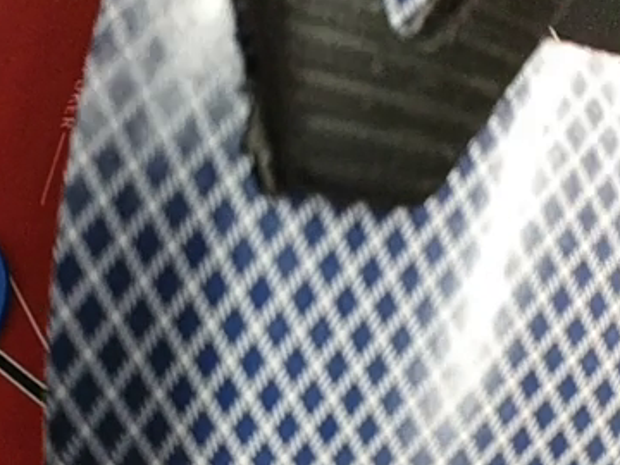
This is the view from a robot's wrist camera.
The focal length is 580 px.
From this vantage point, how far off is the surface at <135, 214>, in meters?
The surface at <135, 214> sits about 0.048 meters away.
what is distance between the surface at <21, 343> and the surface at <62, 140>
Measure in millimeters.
74 millimeters or so.
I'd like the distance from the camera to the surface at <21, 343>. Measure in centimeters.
It's roughly 17.4 centimeters from the lens.
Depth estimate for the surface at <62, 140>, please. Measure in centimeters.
That's 20.0 centimeters.
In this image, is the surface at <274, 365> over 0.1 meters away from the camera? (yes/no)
No.
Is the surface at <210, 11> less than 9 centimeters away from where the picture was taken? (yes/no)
Yes.
